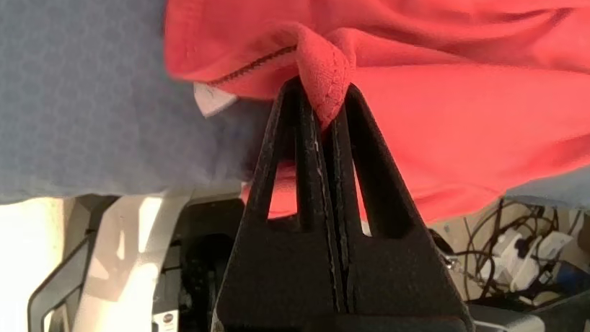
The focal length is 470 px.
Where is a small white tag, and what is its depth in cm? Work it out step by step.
Position in the image: (213, 100)
Edge pixels: (194, 100), (237, 100)
Apparent size = 237 - 194 = 43 px
Actual size ≈ 1.8 cm
Distance from the camera = focal length · actual size / apparent size = 470 · 1.8 / 43 = 19.7 cm
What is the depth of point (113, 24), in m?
0.171
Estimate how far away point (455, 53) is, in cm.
24.6
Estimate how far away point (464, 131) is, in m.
0.259
